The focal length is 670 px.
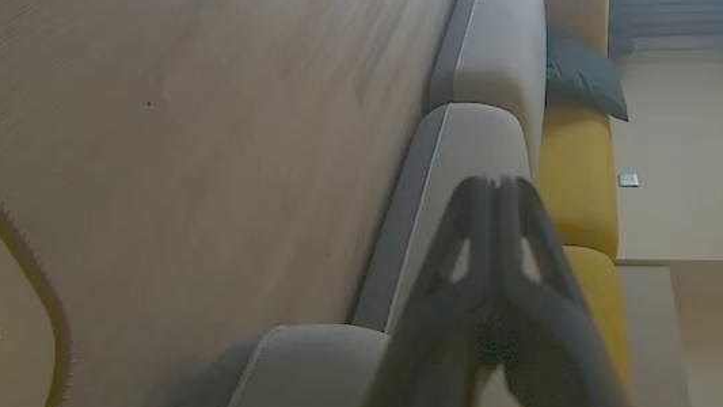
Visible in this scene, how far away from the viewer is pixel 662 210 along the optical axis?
267.3cm

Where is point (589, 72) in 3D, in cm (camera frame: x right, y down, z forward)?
(99.3, -57.4, 278.3)

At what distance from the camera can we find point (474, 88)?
202.9 cm

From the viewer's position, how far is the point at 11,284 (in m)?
0.494

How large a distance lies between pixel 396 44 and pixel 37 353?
1461mm

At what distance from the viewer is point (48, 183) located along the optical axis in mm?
717

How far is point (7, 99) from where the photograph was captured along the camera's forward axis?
0.661m

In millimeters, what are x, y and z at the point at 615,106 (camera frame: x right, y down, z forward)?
(1092, -415, 2738)

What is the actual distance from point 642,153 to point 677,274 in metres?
0.696

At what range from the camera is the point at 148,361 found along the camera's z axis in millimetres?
880

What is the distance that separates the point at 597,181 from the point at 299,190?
4.925 feet

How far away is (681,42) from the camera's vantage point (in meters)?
3.718

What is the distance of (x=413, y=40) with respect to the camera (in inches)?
77.96

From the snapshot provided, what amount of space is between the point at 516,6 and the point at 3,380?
2.213m

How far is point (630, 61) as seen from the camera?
3604 millimetres

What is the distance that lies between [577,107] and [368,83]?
1451 millimetres

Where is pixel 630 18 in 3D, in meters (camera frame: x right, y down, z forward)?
(1.606, -1.119, 3.728)

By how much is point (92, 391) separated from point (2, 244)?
36.2cm
